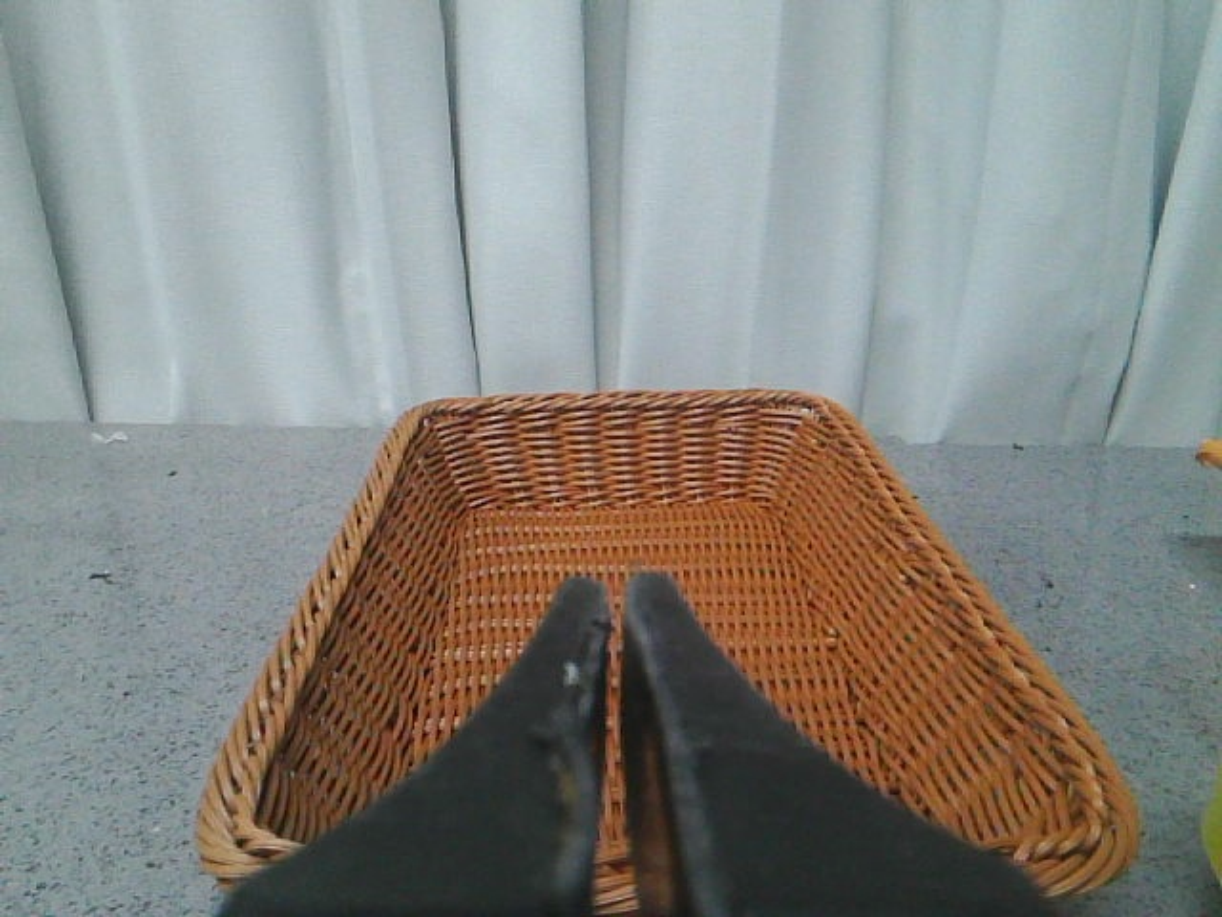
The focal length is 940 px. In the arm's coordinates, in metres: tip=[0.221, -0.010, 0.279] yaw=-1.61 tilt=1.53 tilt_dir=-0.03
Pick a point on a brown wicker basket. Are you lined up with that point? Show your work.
Brown wicker basket: pixel (757, 495)
Where the gripper would land if lowered straight down: below the picture
Offset right in the picture ≈ 0.092 m
Offset up in the picture ≈ 0.370 m
Picture right, in the arm's axes = (cos(yaw), sin(yaw)) = (cos(-1.61), sin(-1.61)) = (-0.039, -0.999)
Picture up, in the arm's axes = (-sin(yaw), cos(yaw)) = (0.999, -0.039)
Move = offset right × picture right + offset up × picture up = 0.092 × (-0.039, -0.999) + 0.370 × (0.999, -0.039) = (0.366, -0.106) m
Target = tip + move = (0.221, -0.010) + (0.366, -0.106) = (0.587, -0.116) m
Distance to move = √(0.366² + (-0.106)²) = 0.381 m
Lined up (within 0.02 m)? 0.381 ≥ 0.02, so no
